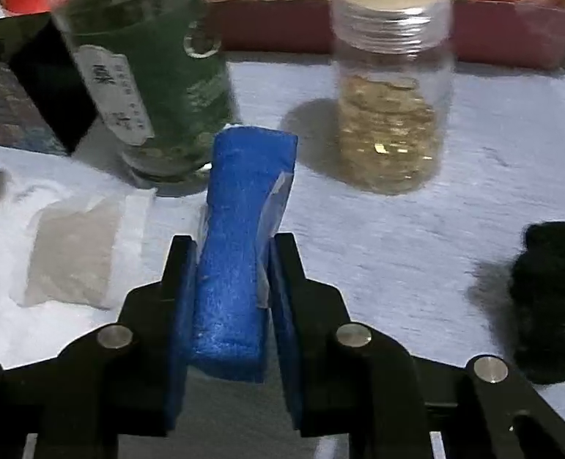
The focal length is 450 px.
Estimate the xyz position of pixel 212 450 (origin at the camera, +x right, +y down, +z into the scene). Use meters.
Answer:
(-0.019, 0.070, 0.129)

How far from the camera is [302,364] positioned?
0.081 meters

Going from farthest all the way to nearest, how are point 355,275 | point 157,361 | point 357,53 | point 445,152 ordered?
point 445,152 > point 355,275 > point 357,53 > point 157,361

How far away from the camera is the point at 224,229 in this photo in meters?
0.118

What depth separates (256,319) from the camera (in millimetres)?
111

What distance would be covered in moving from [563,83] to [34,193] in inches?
10.83

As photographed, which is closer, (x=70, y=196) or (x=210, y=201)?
(x=210, y=201)

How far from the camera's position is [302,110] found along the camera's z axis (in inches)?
8.18

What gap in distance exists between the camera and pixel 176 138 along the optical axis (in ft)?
0.542

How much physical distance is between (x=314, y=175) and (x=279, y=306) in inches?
3.78

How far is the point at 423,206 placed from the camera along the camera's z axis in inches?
6.66

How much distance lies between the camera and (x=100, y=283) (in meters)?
0.159

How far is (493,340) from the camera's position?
13.6 cm

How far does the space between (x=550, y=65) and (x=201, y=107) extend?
177 mm

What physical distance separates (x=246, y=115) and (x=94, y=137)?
82mm

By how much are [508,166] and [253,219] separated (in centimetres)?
11.7

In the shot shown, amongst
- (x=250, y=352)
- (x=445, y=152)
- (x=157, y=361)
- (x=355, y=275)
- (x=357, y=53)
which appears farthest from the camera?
(x=445, y=152)

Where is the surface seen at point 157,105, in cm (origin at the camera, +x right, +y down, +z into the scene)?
(-4.4, -4.3, 15.1)

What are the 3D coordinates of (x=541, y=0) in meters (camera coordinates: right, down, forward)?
(0.118, -0.092, 0.157)

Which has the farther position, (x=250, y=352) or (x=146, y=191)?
(x=146, y=191)

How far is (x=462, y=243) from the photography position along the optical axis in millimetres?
158

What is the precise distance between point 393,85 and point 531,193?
7.8 centimetres

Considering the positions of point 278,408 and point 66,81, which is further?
point 66,81
